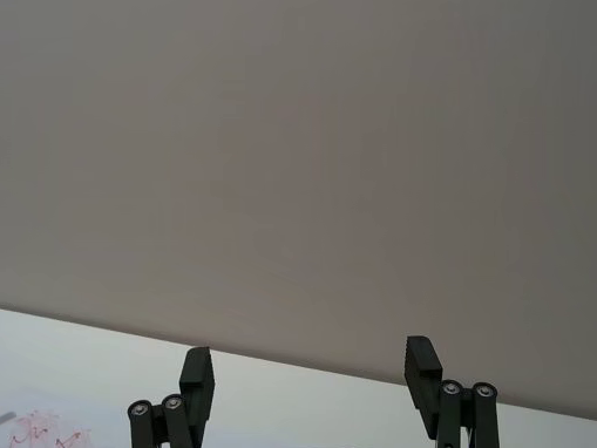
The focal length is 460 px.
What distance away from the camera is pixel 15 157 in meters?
0.449

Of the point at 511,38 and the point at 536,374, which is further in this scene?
the point at 536,374

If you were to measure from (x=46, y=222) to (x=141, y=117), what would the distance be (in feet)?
0.534

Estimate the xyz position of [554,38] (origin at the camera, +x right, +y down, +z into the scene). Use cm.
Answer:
(18.0, -13.1, 32.5)

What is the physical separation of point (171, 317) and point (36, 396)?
0.454ft

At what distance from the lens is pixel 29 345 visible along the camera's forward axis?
0.449 meters

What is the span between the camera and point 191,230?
437mm

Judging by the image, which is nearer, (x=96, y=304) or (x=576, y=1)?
(x=576, y=1)

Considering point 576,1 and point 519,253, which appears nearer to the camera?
point 576,1

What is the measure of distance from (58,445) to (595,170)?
0.465m

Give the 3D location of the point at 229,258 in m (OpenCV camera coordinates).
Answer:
(-0.066, 0.033, 0.440)

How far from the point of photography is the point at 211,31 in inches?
14.53

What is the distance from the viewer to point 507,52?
33.3 cm

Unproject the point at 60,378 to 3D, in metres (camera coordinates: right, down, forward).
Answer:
(-0.216, 0.140, 0.411)

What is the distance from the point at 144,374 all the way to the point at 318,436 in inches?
6.72

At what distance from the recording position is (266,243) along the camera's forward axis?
42.6 centimetres

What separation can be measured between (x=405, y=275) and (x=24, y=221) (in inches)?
15.27

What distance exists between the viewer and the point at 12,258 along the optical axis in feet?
1.625

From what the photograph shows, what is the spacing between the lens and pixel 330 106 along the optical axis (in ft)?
1.217

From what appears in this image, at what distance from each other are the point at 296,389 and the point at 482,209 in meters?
0.226

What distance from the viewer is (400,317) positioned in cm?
42.8

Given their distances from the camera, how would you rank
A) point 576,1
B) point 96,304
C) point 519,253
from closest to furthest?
point 576,1 → point 519,253 → point 96,304

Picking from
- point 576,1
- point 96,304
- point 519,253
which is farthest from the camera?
point 96,304
